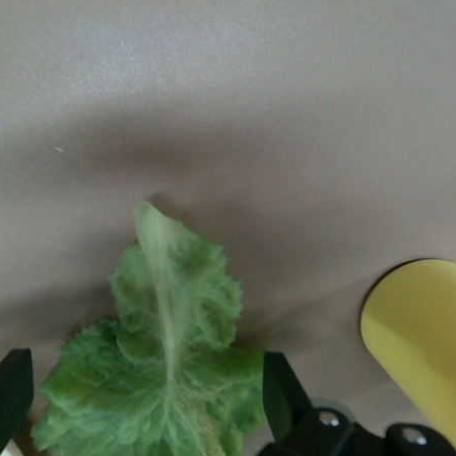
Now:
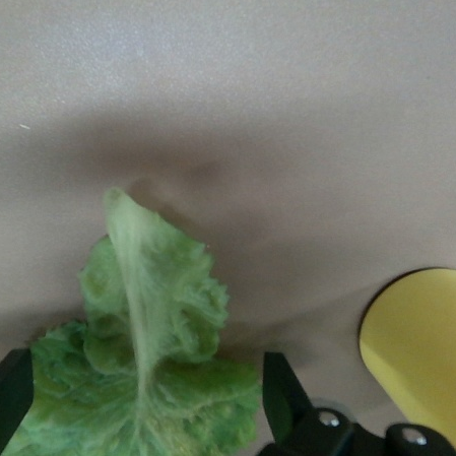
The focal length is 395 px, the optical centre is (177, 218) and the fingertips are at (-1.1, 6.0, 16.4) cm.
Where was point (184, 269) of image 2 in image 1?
[204, 269]
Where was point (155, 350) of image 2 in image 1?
[181, 340]
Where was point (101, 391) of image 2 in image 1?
[132, 379]
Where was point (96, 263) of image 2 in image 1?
[125, 266]
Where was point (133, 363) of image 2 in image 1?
[161, 352]
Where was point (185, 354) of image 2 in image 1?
[206, 343]
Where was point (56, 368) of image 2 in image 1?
[91, 360]
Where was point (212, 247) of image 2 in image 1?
[227, 245]
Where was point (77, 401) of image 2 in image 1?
[112, 389]
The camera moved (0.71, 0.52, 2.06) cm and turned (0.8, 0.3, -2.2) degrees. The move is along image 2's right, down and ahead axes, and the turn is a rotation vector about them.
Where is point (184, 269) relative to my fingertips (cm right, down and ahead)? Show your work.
Same point in image 1: (204, 269)
Lens distortion: small
Without the rotation = (204, 269) rotated by (-0.8, -0.3, 2.2) degrees = (200, 276)
Disparity in x = 200 − 184 = 16 px
Pixels from centre = 200 − 177 = 23 px
Depth = (focal length × move right − pixels from centre × move ahead) / disparity = (395 × 0.71 − 23 × 2.06) / 16 = (280.45 − 47.38) / 16 = 233.07 / 16 = 14.6 cm
Right of the camera = (x − centre x) × depth / focal length = (184 − 177) × 14.6 / 395 = 0.3 cm
Down from the camera = (y − centre y) × depth / focal length = (269 − 218) × 14.6 / 395 = 1.9 cm
From the fingertips = (right, down, depth) − fingertips = (0.3, 1.9, 14.6) − (-1.1, 6.0, 16.4) = (1.4, -4.1, -1.8) cm
Between the fingers? no
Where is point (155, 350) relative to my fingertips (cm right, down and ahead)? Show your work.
Same point in image 1: (181, 340)
Lens distortion: small
Without the rotation = (181, 340) rotated by (-0.8, -0.3, 2.2) degrees = (174, 346)
Disparity in x = 174 − 155 = 19 px
Pixels from centre = 174 − 177 = -3 px
Depth = (focal length × move right − pixels from centre × move ahead) / disparity = (395 × 0.71 − (-3) × 2.06) / 19 = (280.45 − (-6.18)) / 19 = 286.63 / 19 = 15.1 cm
Right of the camera = (x − centre x) × depth / focal length = (155 − 177) × 15.1 / 395 = -0.8 cm
Down from the camera = (y − centre y) × depth / focal length = (350 − 218) × 15.1 / 395 = 5.0 cm
From the fingertips = (right, down, depth) − fingertips = (-0.8, 5.0, 15.1) − (-1.1, 6.0, 16.4) = (0.3, -1.0, -1.3) cm
Between the fingers? maybe
